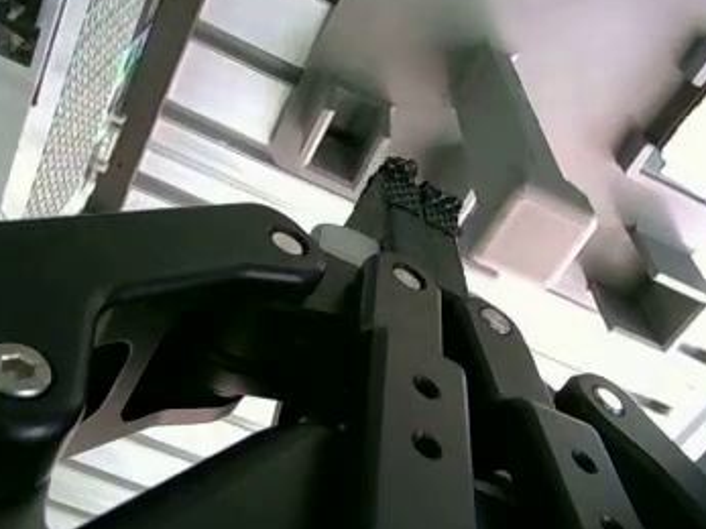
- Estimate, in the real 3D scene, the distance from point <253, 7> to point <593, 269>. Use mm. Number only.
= 203
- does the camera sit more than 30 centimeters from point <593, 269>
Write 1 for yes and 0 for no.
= 1
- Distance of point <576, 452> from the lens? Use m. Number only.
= 0.096
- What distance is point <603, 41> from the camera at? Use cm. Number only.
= 34.0
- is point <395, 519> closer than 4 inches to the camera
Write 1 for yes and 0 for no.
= 1
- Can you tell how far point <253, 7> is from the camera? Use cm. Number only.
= 34.1
